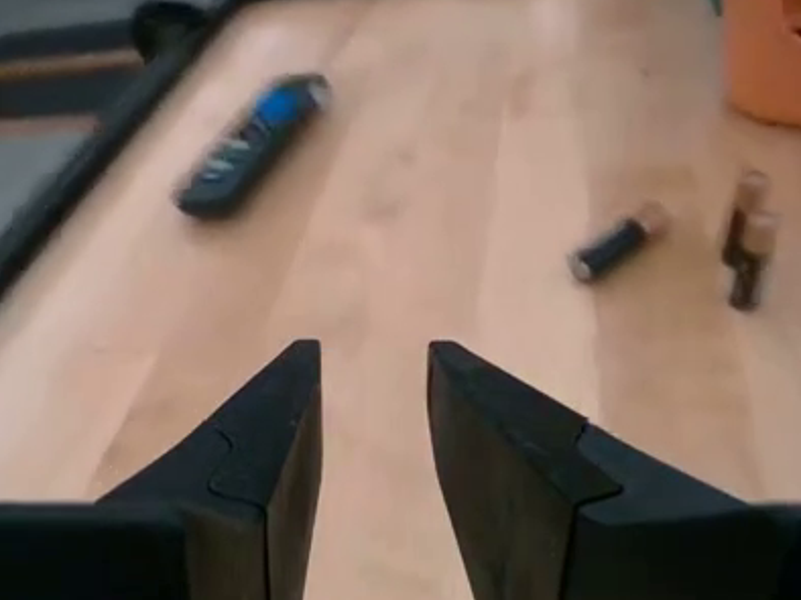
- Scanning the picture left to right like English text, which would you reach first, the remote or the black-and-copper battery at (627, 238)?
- the remote
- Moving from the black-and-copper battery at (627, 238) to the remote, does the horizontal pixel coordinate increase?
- no
